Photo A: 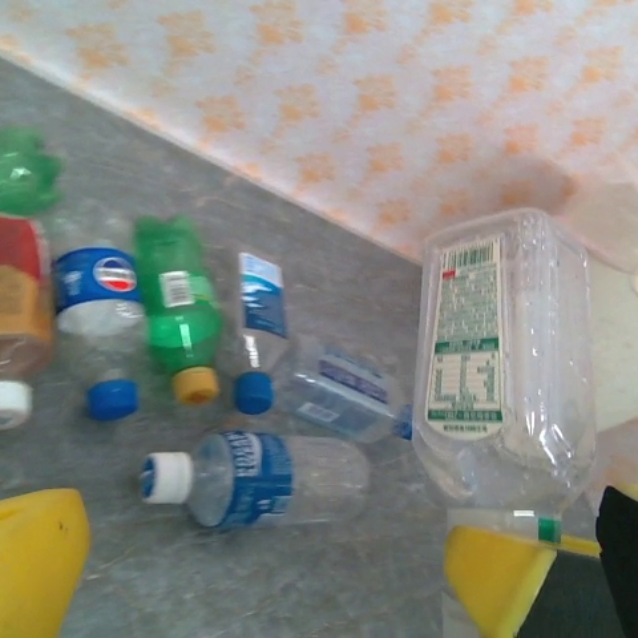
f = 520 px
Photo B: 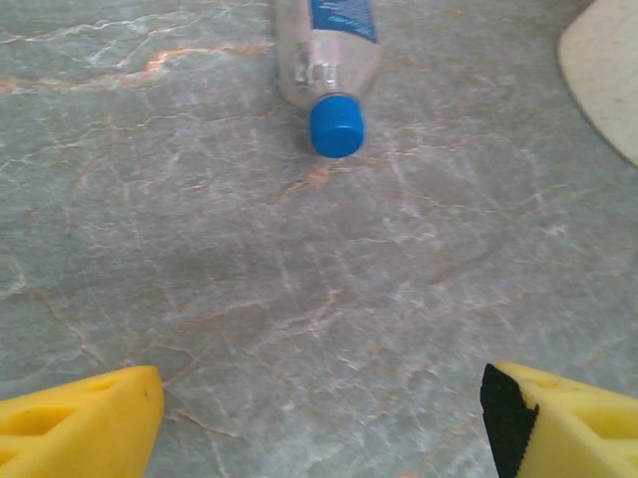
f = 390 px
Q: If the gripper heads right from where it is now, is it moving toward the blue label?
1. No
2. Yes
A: 2
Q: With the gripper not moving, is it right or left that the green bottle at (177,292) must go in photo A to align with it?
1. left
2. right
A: 2
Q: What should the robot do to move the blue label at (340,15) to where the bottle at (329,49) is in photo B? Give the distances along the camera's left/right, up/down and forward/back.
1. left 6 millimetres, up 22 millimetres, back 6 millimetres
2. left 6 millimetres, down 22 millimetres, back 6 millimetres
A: 2
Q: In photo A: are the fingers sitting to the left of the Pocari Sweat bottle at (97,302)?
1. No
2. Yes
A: 1
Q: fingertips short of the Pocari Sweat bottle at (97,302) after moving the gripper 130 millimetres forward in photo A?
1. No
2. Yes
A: 2
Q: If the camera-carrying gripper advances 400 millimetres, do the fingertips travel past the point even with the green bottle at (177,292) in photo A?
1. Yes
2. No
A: 1
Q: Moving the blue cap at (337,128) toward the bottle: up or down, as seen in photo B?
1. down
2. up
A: 2
